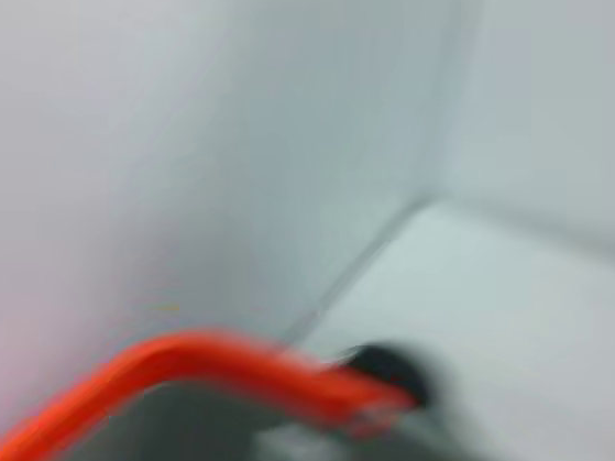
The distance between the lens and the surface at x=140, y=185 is 37.0 centimetres.
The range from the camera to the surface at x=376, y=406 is 33.7 centimetres.
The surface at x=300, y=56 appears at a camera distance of 47.2 centimetres.
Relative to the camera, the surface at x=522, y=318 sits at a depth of 65.1 centimetres.
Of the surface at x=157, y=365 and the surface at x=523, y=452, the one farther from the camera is the surface at x=523, y=452.
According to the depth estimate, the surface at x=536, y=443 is 53.7 centimetres from the camera.
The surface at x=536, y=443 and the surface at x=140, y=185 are 37.5 centimetres apart.
